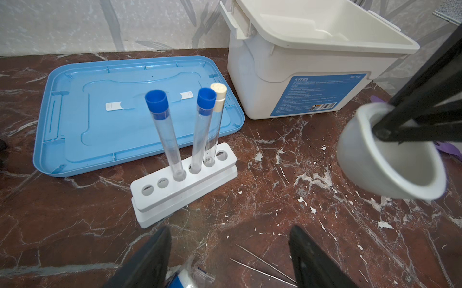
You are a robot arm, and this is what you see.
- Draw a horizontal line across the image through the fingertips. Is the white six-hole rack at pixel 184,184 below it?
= no
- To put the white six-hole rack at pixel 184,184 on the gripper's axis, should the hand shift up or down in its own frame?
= down
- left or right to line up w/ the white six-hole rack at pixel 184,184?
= left
